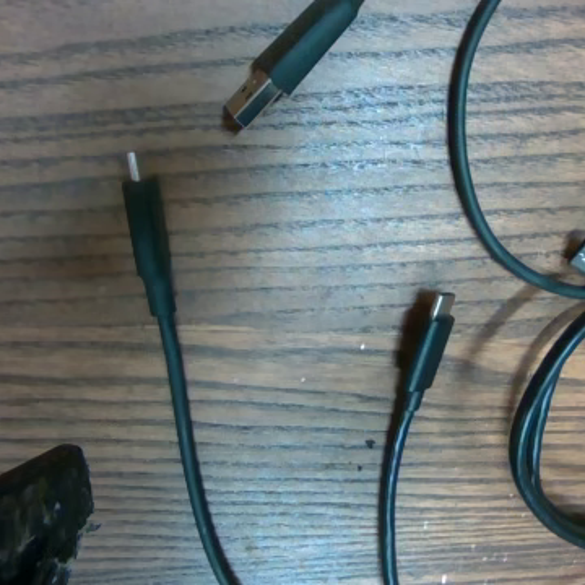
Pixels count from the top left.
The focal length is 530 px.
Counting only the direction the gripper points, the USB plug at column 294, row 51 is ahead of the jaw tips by 6 cm.
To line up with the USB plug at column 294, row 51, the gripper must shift left.
